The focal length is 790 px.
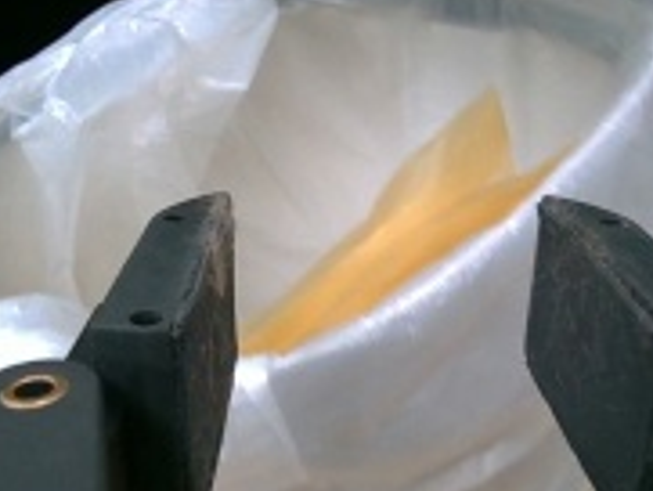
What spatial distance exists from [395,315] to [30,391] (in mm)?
75

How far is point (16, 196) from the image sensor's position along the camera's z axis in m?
0.249

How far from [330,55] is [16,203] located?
0.432 feet

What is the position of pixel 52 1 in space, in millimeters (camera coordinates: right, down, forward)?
(-328, -291, 928)

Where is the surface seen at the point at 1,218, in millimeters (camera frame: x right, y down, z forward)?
(-103, -9, 247)

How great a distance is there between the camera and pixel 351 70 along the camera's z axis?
30.9cm

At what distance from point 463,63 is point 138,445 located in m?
0.229

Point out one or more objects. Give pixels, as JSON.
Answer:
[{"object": "clear plastic bag", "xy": [315, 398]}]

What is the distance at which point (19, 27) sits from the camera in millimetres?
911

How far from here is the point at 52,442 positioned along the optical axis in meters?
0.064

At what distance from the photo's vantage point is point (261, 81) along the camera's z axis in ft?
1.005

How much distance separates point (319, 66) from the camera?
12.24 inches

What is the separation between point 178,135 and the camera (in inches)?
10.38

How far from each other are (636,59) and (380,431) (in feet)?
0.400

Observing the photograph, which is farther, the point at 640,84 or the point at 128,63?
the point at 128,63

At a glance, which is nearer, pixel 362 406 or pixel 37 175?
pixel 362 406

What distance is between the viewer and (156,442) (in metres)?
0.076

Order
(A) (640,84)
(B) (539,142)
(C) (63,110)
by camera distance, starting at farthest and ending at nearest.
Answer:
1. (B) (539,142)
2. (C) (63,110)
3. (A) (640,84)
